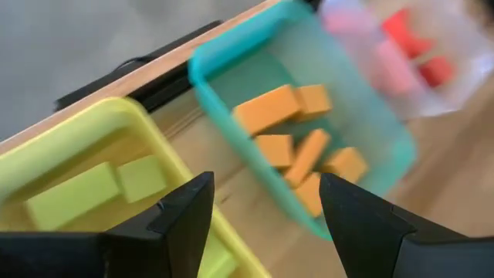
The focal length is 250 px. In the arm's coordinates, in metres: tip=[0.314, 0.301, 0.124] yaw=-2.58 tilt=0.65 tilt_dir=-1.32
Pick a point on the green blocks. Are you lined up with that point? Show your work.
Green blocks: pixel (92, 192)
Where the gripper would land, going straight down: (227, 198)
Error right in the image ~ -0.113 m
Error up in the image ~ 0.003 m
Image right, in the arm's axes = (cos(yaw), sin(yaw)) = (cos(-2.58), sin(-2.58)) = (-0.846, -0.533)
Image up, in the arm's axes = (-sin(yaw), cos(yaw)) = (0.533, -0.846)
Move = error right * image right + error up * image up = -0.113 * (-0.846, -0.533) + 0.003 * (0.533, -0.846) = (0.097, 0.058) m
Goal = tip + move = (0.314, 0.301) + (0.097, 0.058) = (0.411, 0.359) m
Length of the move = sqrt(0.097**2 + 0.058**2) = 0.113 m
Lined up (within 0.02 m)? 0.113 >= 0.02, so no
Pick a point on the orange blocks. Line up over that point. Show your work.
Orange blocks: pixel (265, 110)
Where the gripper would land, going straight down: (227, 198)
Error right in the image ~ 0.029 m
Error up in the image ~ 0.078 m
Image right, in the arm's axes = (cos(yaw), sin(yaw)) = (cos(-2.58), sin(-2.58)) = (-0.846, -0.533)
Image up, in the arm's axes = (-sin(yaw), cos(yaw)) = (0.533, -0.846)
Move = error right * image right + error up * image up = 0.029 * (-0.846, -0.533) + 0.078 * (0.533, -0.846) = (0.017, -0.081) m
Goal = tip + move = (0.314, 0.301) + (0.017, -0.081) = (0.331, 0.220) m
Length of the move = sqrt(0.017**2 + (-0.081)**2) = 0.083 m
Lined up before the move (within 0.02 m)? 0.083 >= 0.02, so no
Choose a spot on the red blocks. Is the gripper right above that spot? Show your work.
Red blocks: pixel (397, 28)
Where the gripper would land, going straight down: (227, 198)
Error right in the image ~ 0.205 m
Error up in the image ~ 0.205 m
Image right, in the arm's axes = (cos(yaw), sin(yaw)) = (cos(-2.58), sin(-2.58)) = (-0.846, -0.533)
Image up, in the arm's axes = (-sin(yaw), cos(yaw)) = (0.533, -0.846)
Move = error right * image right + error up * image up = 0.205 * (-0.846, -0.533) + 0.205 * (0.533, -0.846) = (-0.064, -0.283) m
Goal = tip + move = (0.314, 0.301) + (-0.064, -0.283) = (0.250, 0.018) m
Length of the move = sqrt((-0.064)**2 + (-0.283)**2) = 0.290 m
Lined up (within 0.02 m)? 0.290 >= 0.02, so no
